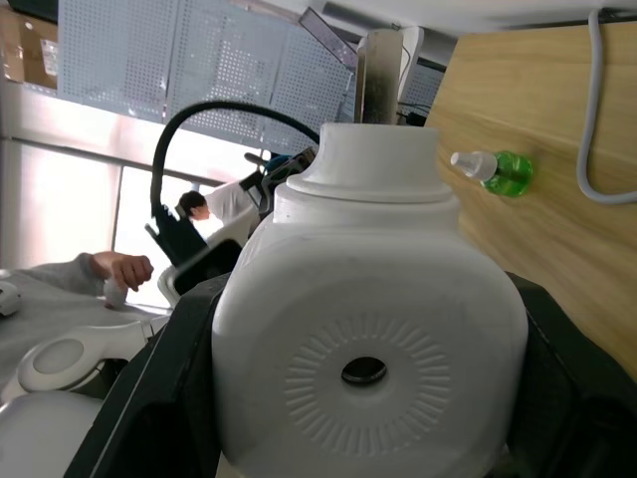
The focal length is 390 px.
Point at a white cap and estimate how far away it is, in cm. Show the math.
Pixel: (479, 164)
Edge pixels: (452, 156), (495, 170)
Size in pixels = √((495 - 452)² + (170 - 156)²) = 45 px
True size ≈ 4.4 cm
Depth = focal length · true size / size in pixels = 390 · 4.4 / 45 = 38.1 cm
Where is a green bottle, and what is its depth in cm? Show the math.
Pixel: (505, 171)
Edge pixels: (487, 190), (493, 153)
Size in pixels = √((493 - 487)² + (190 - 153)²) = 37 px
True size ≈ 4.0 cm
Depth = focal length · true size / size in pixels = 390 · 4.0 / 37 = 42.2 cm
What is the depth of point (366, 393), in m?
0.072
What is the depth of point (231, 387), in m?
0.066
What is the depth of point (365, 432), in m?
0.072
